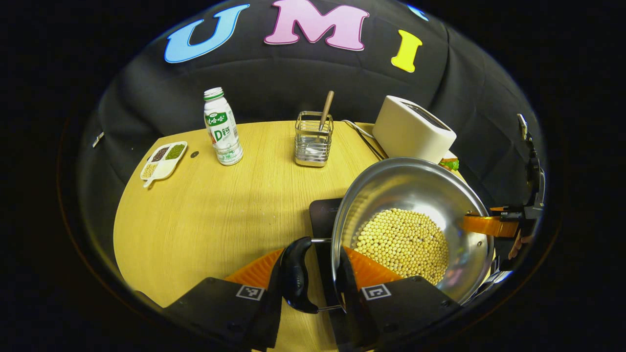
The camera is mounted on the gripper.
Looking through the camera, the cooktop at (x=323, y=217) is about 20 centimeters away.
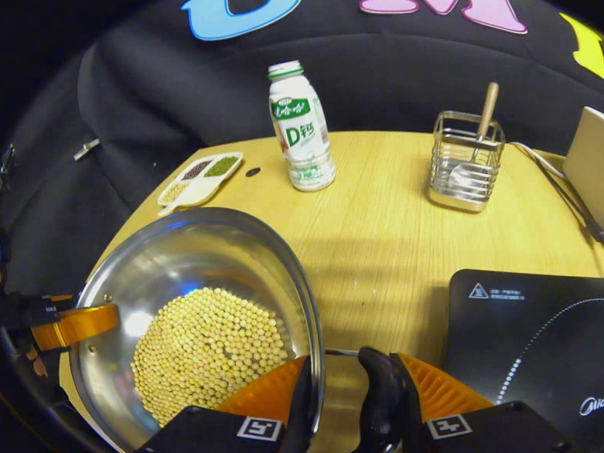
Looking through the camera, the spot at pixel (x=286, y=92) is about 25 centimeters away.
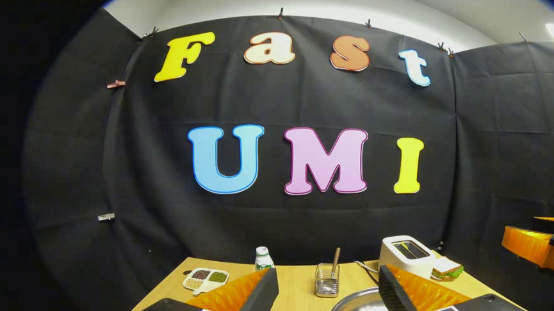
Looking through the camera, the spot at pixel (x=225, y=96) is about 91 centimeters away.
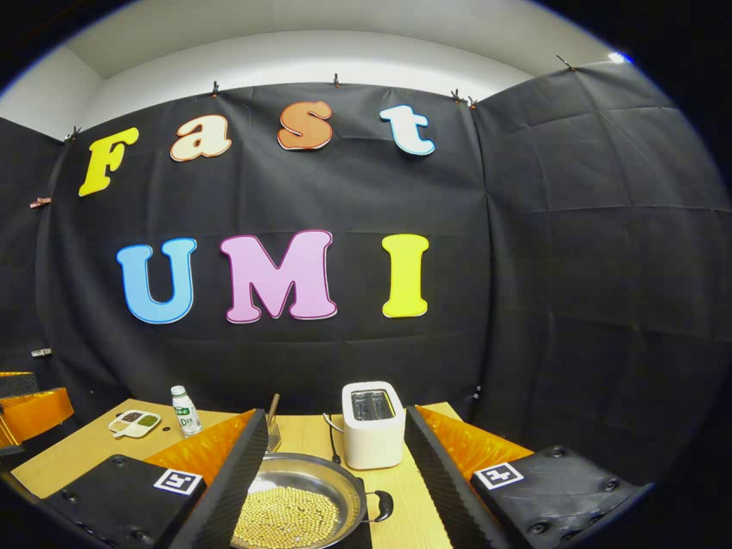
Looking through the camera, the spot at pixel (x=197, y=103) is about 81 centimeters away.
